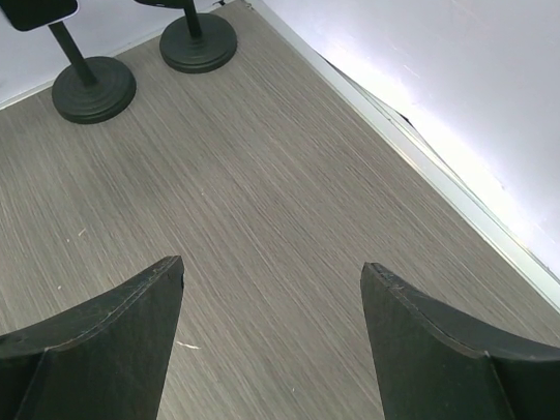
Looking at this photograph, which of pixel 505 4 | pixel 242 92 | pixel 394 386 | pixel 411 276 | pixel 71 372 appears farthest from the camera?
pixel 242 92

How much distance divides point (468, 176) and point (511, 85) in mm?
133

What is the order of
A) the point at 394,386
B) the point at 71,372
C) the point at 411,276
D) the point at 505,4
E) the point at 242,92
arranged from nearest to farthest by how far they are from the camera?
the point at 71,372 → the point at 394,386 → the point at 505,4 → the point at 411,276 → the point at 242,92

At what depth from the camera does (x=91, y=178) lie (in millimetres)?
498

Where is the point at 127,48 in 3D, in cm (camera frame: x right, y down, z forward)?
(-22.8, -24.2, 60.8)

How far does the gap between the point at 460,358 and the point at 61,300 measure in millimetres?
451

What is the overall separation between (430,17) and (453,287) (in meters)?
0.28

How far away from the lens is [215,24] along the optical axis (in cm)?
60.2

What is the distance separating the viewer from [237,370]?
38.9cm

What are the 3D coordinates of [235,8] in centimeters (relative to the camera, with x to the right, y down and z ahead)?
(-7.0, -31.5, 64.1)

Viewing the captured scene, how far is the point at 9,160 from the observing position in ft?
1.69

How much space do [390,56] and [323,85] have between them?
0.312ft

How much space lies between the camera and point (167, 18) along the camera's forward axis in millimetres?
675

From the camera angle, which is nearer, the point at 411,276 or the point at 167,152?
the point at 411,276

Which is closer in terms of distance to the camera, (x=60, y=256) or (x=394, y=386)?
(x=394, y=386)

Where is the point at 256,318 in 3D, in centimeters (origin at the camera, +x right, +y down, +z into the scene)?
(-2.4, 11.1, 41.3)

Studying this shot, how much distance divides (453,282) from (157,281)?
381 millimetres

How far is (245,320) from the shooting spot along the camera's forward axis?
0.41m

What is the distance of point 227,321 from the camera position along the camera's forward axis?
41.2 cm

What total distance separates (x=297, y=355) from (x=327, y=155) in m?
0.24

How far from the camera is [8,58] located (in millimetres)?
585

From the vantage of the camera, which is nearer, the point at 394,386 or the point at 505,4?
the point at 394,386

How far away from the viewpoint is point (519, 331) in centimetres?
40.0
